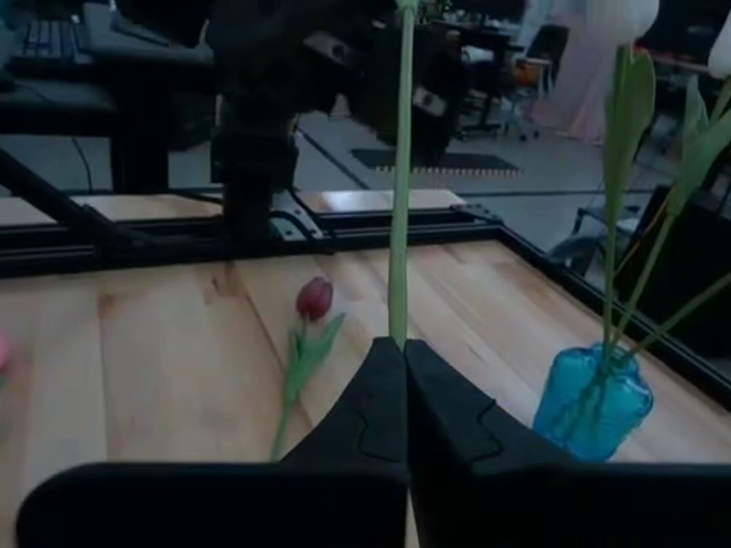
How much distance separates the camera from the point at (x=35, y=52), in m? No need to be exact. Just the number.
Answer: 0.80
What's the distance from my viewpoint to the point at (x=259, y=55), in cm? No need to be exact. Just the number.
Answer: 26
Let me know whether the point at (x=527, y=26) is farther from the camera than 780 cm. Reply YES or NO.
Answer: NO
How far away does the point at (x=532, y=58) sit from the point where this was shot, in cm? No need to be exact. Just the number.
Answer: 490
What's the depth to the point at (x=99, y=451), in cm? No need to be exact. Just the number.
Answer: 31
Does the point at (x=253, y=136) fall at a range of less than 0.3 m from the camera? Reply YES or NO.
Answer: NO
